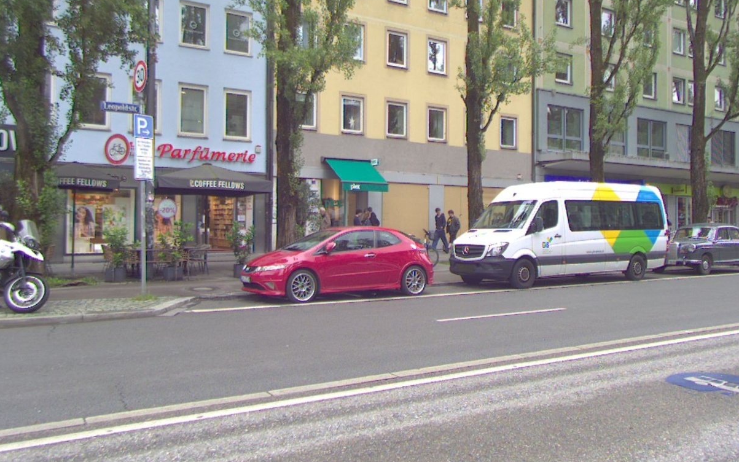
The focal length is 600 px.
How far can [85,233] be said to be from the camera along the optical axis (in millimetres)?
24354

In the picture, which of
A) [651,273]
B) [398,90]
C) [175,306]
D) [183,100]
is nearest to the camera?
[175,306]

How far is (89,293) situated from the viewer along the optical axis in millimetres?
11219

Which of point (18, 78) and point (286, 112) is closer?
point (18, 78)

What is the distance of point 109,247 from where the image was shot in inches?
555

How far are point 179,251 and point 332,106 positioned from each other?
11.1 m

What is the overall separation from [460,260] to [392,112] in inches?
730

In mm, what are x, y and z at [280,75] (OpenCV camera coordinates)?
(-2481, -4148, 16605)

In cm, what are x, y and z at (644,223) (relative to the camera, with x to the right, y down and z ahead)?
(767, -20, 1721)

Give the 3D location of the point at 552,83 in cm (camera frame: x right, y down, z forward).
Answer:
(952, -742, 3169)

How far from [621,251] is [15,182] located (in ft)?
49.8

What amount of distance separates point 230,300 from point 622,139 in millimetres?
29544

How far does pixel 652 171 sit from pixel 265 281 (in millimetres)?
31069

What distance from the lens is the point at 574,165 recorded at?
3241 centimetres

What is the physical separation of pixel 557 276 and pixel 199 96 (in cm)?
1379

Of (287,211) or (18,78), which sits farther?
(287,211)

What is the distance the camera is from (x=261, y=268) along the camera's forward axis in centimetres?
1151

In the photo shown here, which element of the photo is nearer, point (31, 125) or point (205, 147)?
point (31, 125)

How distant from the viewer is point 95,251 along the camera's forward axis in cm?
1992

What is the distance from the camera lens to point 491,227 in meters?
14.6

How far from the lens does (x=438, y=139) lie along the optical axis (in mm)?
27610

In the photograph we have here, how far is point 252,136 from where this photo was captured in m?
22.9

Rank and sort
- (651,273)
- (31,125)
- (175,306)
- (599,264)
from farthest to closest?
1. (651,273)
2. (599,264)
3. (31,125)
4. (175,306)
